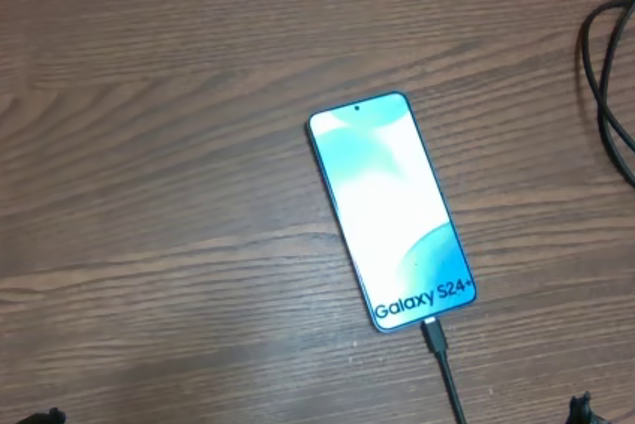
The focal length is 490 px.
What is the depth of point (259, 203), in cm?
33.1
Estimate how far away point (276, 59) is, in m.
0.35
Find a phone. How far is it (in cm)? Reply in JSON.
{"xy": [411, 264], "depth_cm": 32.7}
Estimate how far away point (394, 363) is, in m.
0.33
